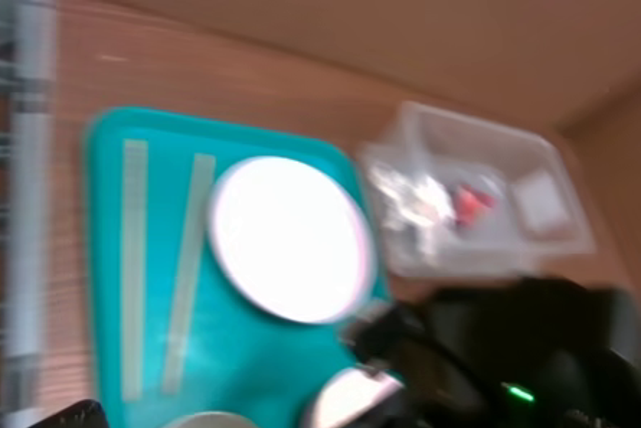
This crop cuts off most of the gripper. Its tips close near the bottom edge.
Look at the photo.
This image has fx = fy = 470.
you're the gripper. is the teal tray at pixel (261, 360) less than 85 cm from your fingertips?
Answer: yes
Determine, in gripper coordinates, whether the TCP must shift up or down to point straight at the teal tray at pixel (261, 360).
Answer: down
